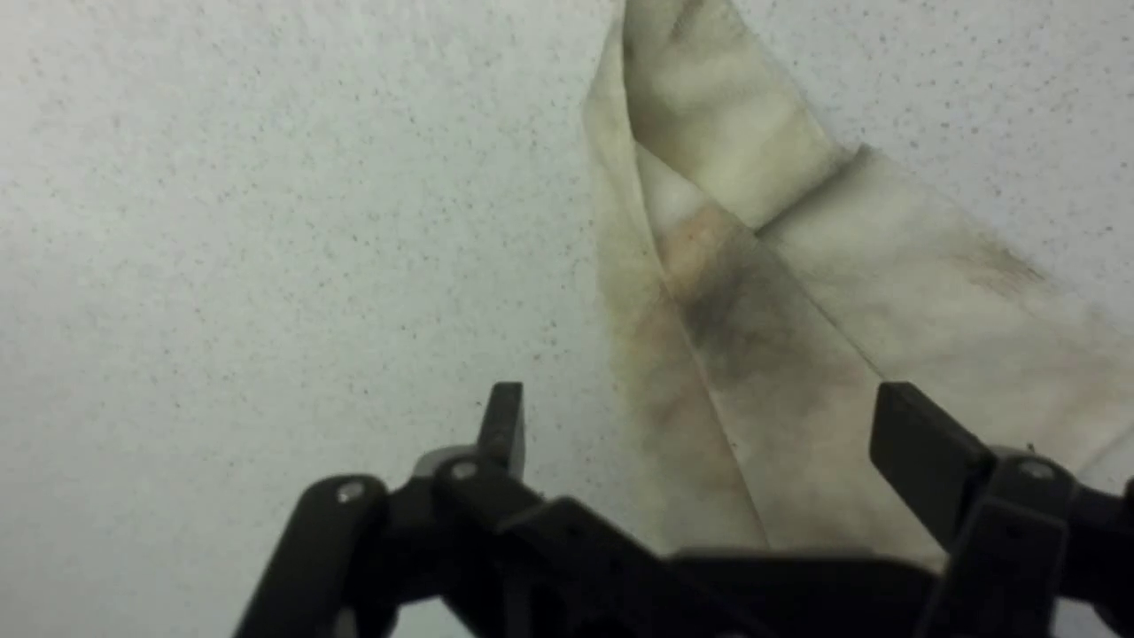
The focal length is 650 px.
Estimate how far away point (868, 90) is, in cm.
24.6
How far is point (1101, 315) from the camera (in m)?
0.24
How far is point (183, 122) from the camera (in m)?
0.31
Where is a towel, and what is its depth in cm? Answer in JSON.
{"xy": [797, 354], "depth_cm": 26.8}
